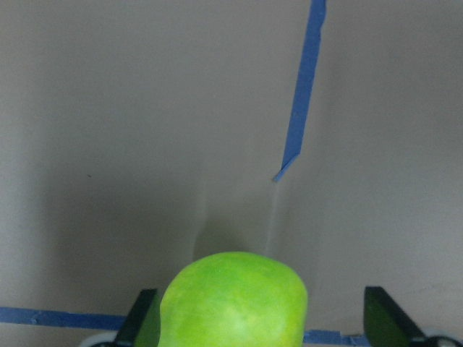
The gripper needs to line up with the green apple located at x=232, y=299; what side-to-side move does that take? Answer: left 1.3 centimetres
